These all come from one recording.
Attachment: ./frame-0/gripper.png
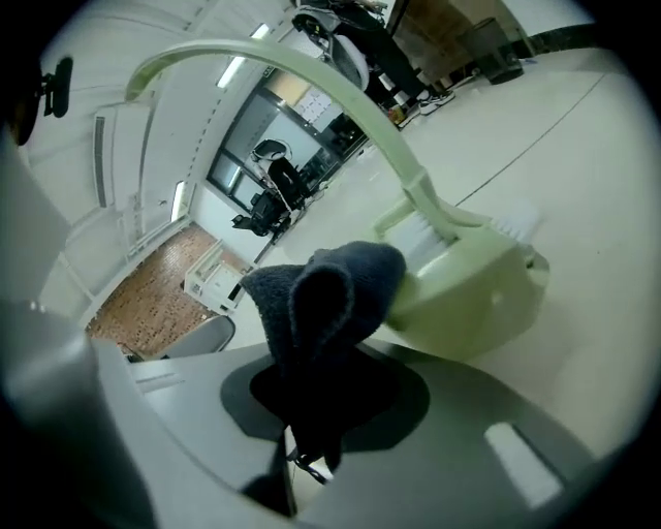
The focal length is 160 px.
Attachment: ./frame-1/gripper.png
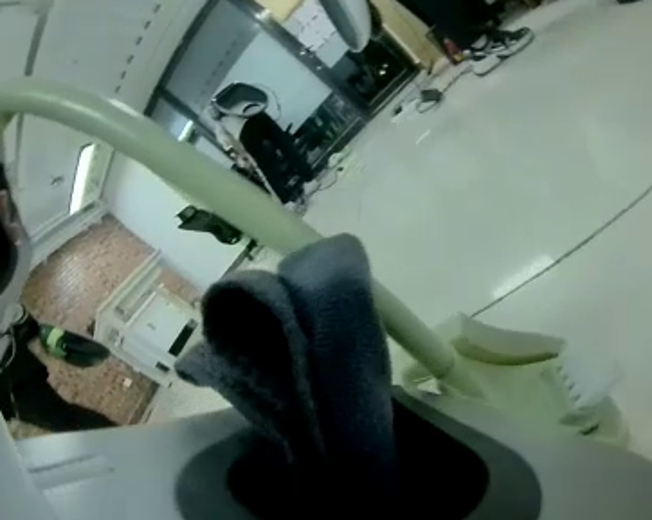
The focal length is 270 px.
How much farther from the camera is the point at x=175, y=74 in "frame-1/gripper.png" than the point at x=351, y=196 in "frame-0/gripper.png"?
2.46 m.
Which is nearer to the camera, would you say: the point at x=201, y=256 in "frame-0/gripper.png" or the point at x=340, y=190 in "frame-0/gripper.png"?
The point at x=340, y=190 in "frame-0/gripper.png".
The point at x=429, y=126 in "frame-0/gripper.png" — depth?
0.50 m.
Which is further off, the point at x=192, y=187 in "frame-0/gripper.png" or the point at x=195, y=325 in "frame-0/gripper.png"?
The point at x=192, y=187 in "frame-0/gripper.png".
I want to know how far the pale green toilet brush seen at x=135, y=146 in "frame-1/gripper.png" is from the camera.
0.09 m.
